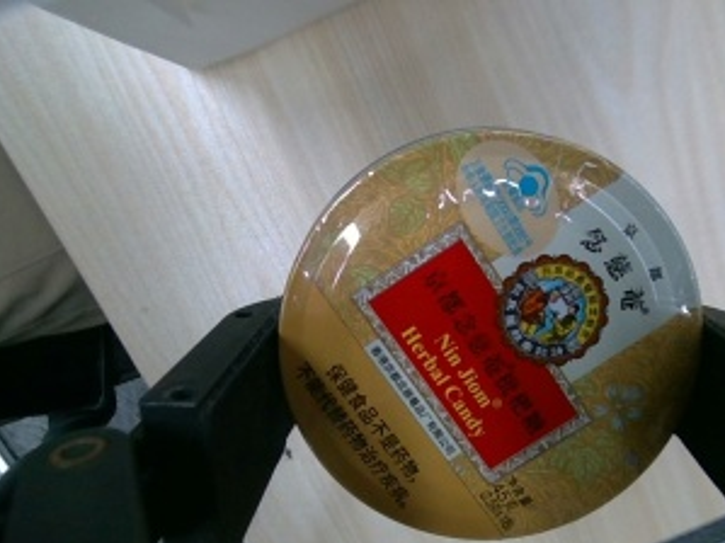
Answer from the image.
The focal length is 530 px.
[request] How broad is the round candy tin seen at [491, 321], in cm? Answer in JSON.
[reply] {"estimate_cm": 6.7}
